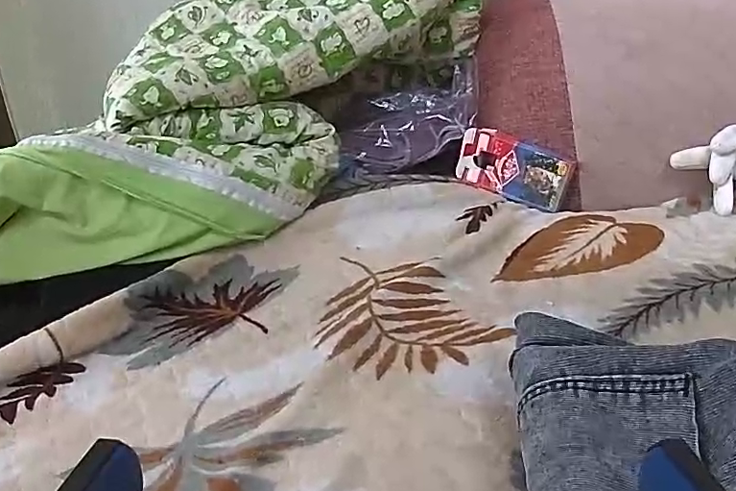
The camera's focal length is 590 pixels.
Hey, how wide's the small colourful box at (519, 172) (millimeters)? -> 60 millimeters
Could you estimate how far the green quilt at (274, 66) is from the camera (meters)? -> 0.545 meters
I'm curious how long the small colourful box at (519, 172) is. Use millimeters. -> 121 millimeters
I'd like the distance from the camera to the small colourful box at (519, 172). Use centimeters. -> 58.5 centimeters
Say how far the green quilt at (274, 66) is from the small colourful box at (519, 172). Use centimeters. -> 26.7 centimeters
